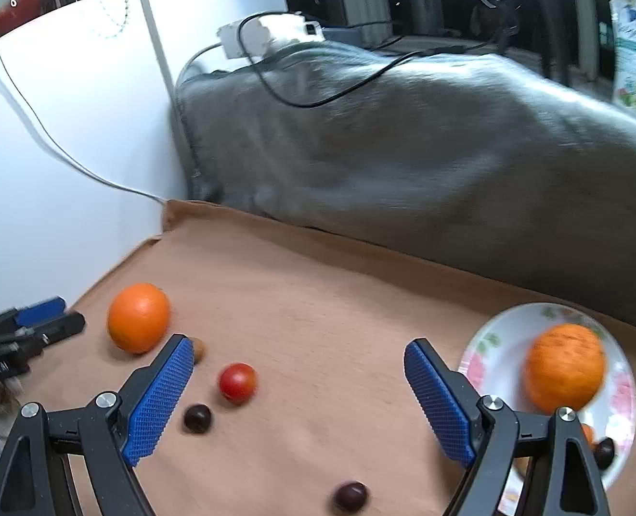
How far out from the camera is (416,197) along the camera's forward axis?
0.226 meters

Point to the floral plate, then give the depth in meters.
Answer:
(487,356), 0.188 meters

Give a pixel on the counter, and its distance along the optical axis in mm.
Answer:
(295,293), 289 mm

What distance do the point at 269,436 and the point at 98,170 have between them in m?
0.363

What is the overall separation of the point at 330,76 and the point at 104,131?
11.41 inches

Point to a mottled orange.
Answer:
(565, 372)

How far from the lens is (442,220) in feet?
0.735

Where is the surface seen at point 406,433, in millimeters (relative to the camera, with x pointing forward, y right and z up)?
(178, 65, -124)

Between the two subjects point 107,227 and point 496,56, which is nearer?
point 496,56

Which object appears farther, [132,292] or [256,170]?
[256,170]

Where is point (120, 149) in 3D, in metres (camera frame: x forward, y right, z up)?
(0.310, -0.258, 0.145)

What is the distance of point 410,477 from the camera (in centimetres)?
15.2

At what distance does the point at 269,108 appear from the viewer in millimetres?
266

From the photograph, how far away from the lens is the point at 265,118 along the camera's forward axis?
0.277 m

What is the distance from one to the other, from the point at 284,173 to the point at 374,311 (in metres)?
0.164

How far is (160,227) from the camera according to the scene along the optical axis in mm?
405

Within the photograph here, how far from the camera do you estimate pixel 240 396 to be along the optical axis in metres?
0.203

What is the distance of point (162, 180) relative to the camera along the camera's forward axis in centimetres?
38.2

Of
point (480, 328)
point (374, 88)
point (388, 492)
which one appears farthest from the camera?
point (480, 328)

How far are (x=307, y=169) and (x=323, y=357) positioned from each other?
0.566ft
